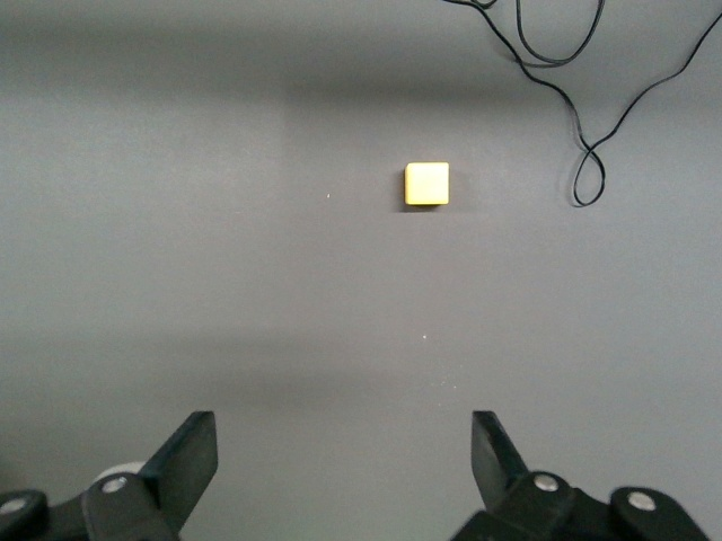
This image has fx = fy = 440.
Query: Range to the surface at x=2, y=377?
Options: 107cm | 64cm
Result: 64cm
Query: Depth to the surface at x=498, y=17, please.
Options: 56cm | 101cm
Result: 56cm
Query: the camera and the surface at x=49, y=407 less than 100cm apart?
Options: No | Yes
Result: Yes
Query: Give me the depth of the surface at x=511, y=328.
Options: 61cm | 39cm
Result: 61cm
